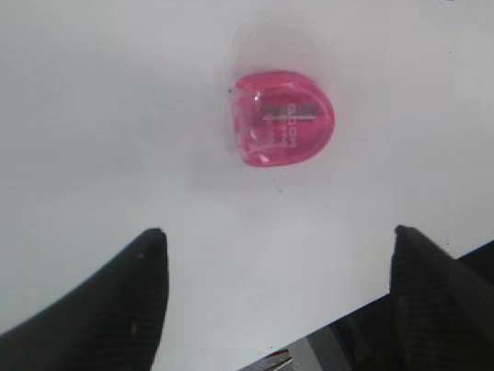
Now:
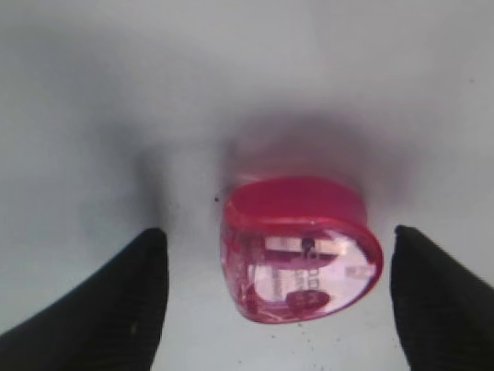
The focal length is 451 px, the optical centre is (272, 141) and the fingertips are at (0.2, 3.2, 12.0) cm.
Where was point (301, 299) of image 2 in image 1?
[285, 141]
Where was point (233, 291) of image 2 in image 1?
[240, 147]
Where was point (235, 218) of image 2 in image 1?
[243, 91]
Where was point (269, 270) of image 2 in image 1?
[266, 125]
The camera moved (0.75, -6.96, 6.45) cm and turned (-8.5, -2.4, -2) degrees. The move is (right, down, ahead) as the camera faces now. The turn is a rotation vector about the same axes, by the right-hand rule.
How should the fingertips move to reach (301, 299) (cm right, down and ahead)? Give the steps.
Same point in image 1: (285, 141)
Lens distortion: small
With the camera's turn undone = (285, 141) rotated by (8.5, 2.4, 2) degrees = (305, 74)
Disparity in y = 74 - 299 = -225 px
Pixels from centre = 74 - 141 = -67 px
Depth = (focal length * move down - pixels from centre * move ahead) / disparity = (451 * (-6.96) - (-67) * 6.45) / (-225) = (-3138.96 - (-432.15)) / (-225) = -2706.81 / (-225) = 12.0 cm
Right of the camera = (x - centre x) * depth / focal length = (301 - 272) * 12.0 / 451 = 0.8 cm
Down from the camera = (y - centre y) * depth / focal length = (299 - 141) * 12.0 / 451 = 4.2 cm
From the fingertips = (right, down, depth) - fingertips = (0.8, 4.2, 12.0) - (0.2, 3.2, 12.0) = (0.6, 1.0, 0.0) cm
If I closed now, would that point be between the fingertips? yes
